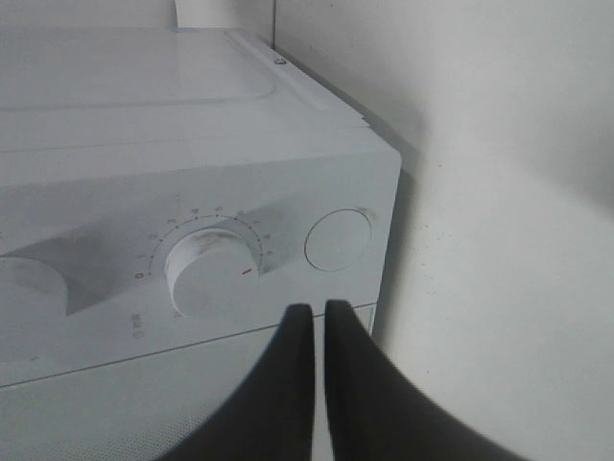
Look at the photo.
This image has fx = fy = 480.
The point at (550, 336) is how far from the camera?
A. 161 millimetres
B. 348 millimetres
A
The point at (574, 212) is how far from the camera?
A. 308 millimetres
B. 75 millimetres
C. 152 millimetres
C
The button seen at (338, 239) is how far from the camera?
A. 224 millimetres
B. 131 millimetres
A
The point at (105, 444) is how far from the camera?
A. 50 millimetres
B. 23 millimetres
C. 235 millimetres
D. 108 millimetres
C
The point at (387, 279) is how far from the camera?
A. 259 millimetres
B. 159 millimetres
A
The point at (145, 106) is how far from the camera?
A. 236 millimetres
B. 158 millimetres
A
